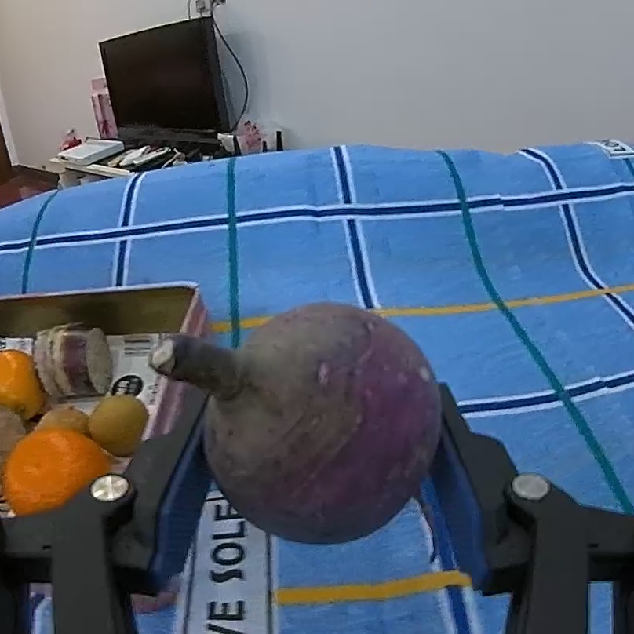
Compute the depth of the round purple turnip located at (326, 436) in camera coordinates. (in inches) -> 3.4in
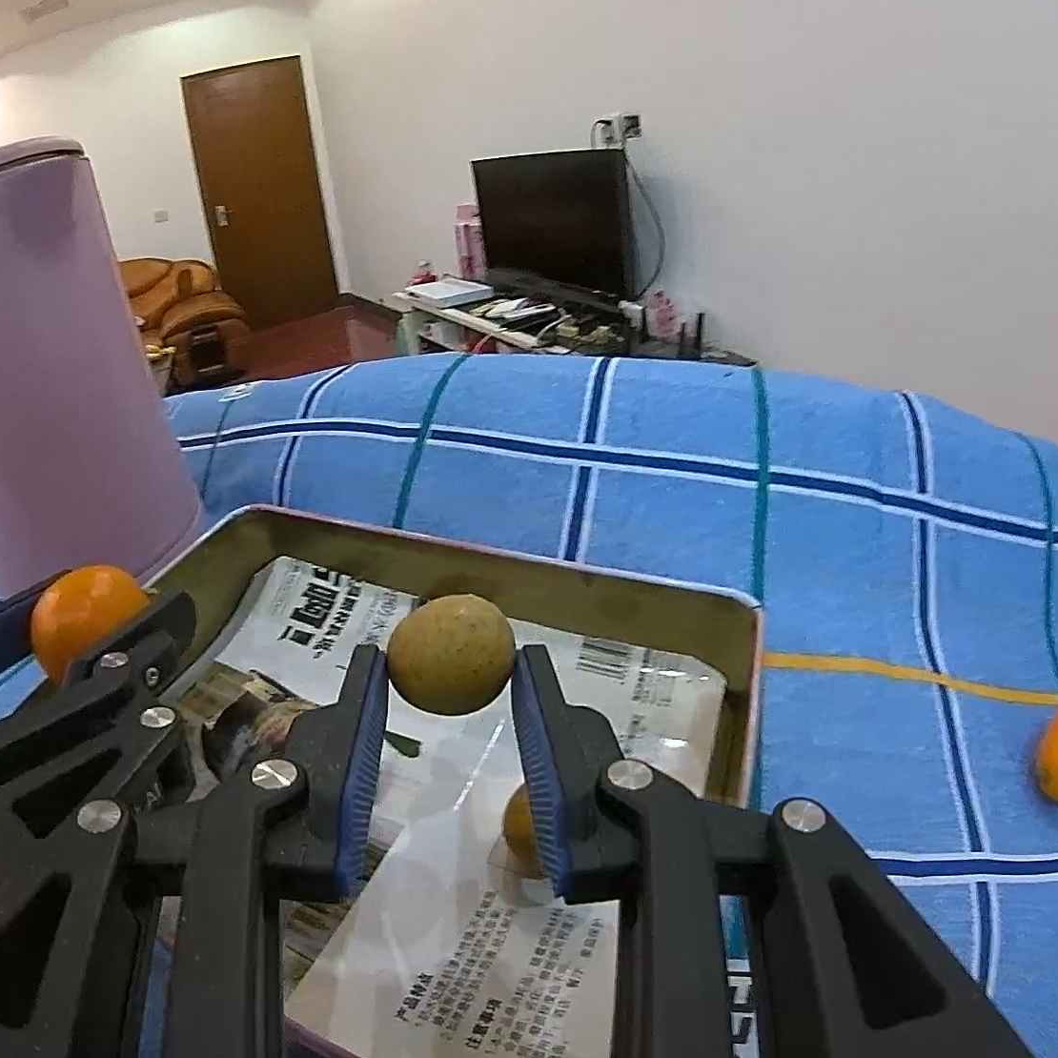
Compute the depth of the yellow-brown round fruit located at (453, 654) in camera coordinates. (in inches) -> 4.5in
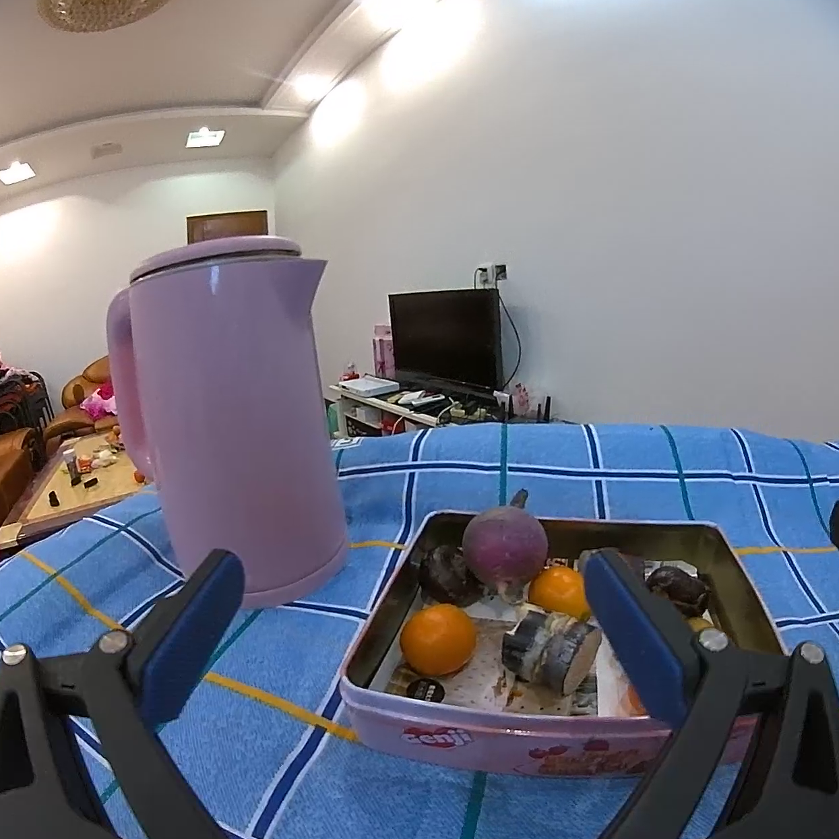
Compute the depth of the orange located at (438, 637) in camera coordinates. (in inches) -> 7.2in
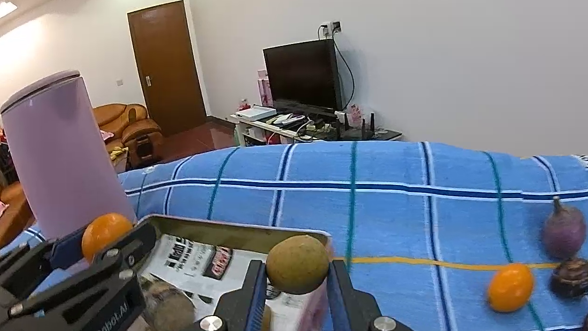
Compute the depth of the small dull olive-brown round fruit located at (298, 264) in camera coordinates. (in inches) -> 4.5in
